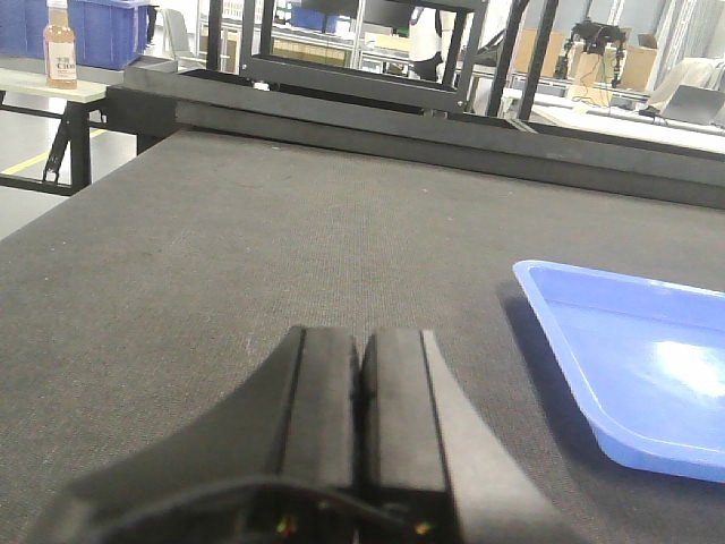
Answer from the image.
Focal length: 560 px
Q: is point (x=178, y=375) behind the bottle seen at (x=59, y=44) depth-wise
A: no
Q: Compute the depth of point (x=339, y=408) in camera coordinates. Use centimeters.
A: about 8.4 centimeters
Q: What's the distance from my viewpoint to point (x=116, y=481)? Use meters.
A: about 0.063 meters
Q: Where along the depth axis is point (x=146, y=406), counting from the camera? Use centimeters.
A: about 30.8 centimeters
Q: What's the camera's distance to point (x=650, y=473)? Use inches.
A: about 12.6 inches
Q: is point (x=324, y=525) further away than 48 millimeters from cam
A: yes
